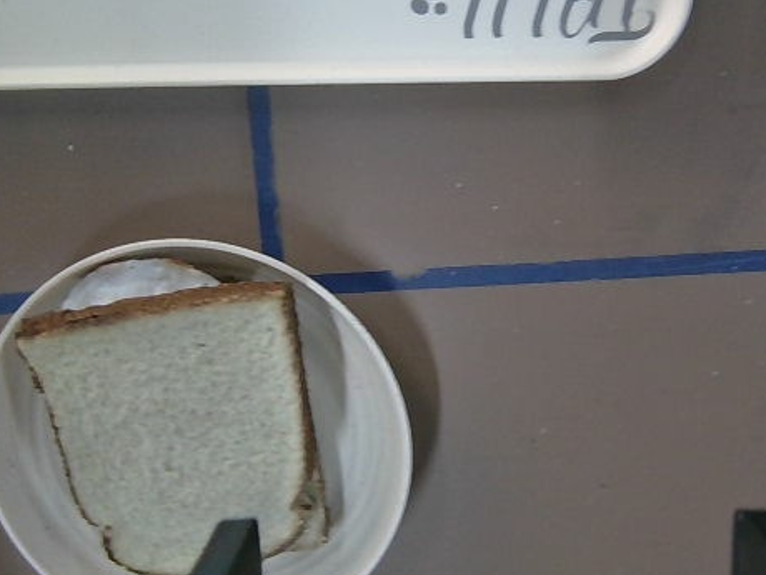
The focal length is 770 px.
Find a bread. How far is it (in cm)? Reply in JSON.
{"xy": [177, 400], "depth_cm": 33.0}
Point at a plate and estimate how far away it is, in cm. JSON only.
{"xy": [355, 397], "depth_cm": 36.7}
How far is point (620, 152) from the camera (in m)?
0.344
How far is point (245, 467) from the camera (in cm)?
34.7
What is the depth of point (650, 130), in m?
0.342
